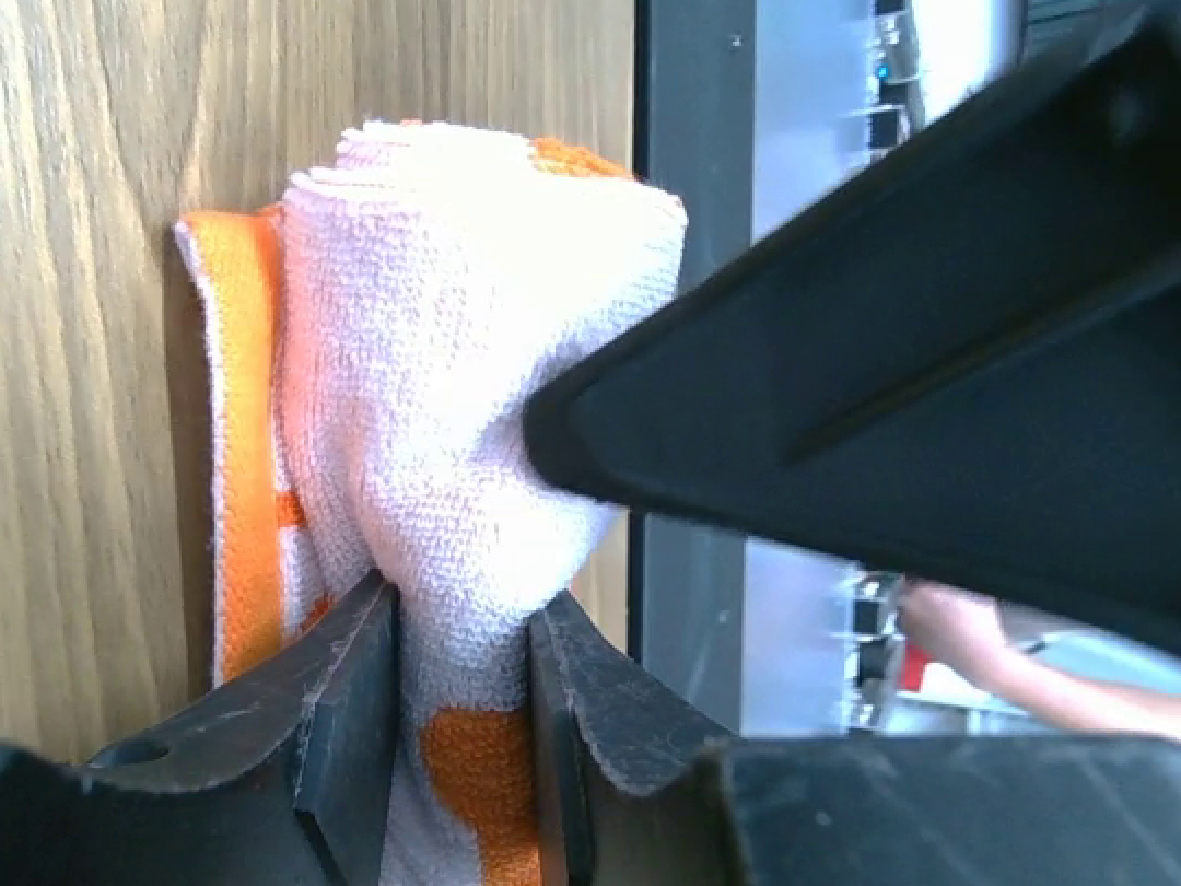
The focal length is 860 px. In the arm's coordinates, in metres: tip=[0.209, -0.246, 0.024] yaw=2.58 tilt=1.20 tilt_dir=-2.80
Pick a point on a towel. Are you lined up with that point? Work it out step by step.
Towel: pixel (425, 276)
Where the gripper would land if it went straight down: (362, 578)
Gap right in the image ≈ -0.029 m, ignoring height (the point only appears right of the landing spot because of the viewpoint)
Gap up in the image ≈ 0.048 m
Image right, in the arm's axes = (cos(yaw), sin(yaw)) = (cos(2.58), sin(2.58)) = (-0.846, 0.533)
Image up, in the arm's axes = (-sin(yaw), cos(yaw)) = (-0.533, -0.846)
Move = gap right · image right + gap up · image up = -0.029 · (-0.846, 0.533) + 0.048 · (-0.533, -0.846) = (-0.001, -0.056) m
Goal = tip + move = (0.209, -0.246) + (-0.001, -0.056) = (0.208, -0.302) m
Length of the move = √((-0.001)² + (-0.056)²) = 0.056 m
Lined up (within 0.02 m)? 0.056 ≥ 0.02, so no
